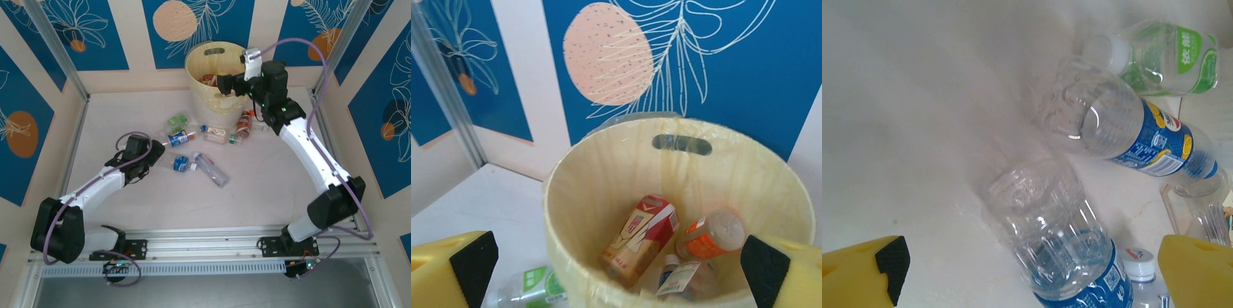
- By what amount is the blue-labelled bottle at pixel (1053, 243) deeper than the spot at pixel (900, 57)? Reply in plain English.
- The range offset of the blue-labelled bottle at pixel (1053, 243) beyond the spot at pixel (900, 57) is 4.3cm.
- By what amount is the spot at pixel (1068, 21) deeper than the spot at pixel (939, 106)? Reply in plain English.
- The range offset of the spot at pixel (1068, 21) beyond the spot at pixel (939, 106) is 5.2cm.
- By what amount is the spot at pixel (1218, 241) deeper than the spot at pixel (1024, 250)? Reply in plain English.
- The range offset of the spot at pixel (1218, 241) beyond the spot at pixel (1024, 250) is 8.3cm.
- By what amount is the spot at pixel (1214, 113) deeper than the spot at pixel (879, 12)? Reply in plain English.
- The range offset of the spot at pixel (1214, 113) beyond the spot at pixel (879, 12) is 14.1cm.
